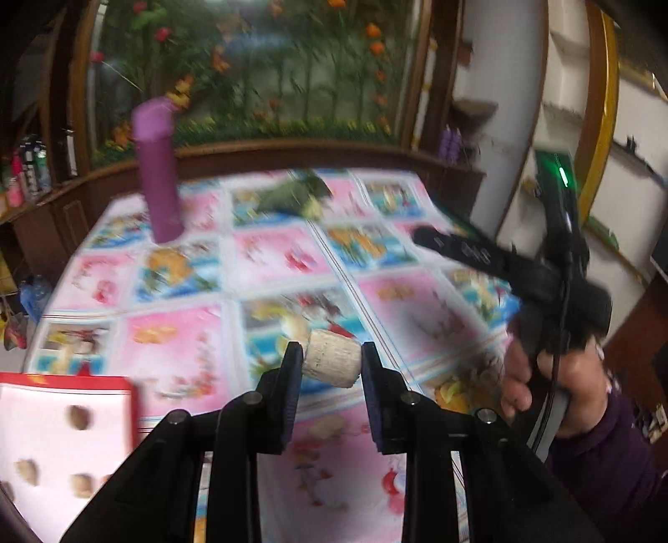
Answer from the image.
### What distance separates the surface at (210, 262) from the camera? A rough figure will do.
around 0.33 metres

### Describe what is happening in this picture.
A black gripper holds a small pale piece above a table with a colourful patterned cloth, while a person's hand holds another black device on the right.

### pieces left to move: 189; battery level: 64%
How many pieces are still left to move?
There are 189 pieces left to move.

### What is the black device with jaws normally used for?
It is used for gripping and picking up objects.

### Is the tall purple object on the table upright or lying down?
Upright

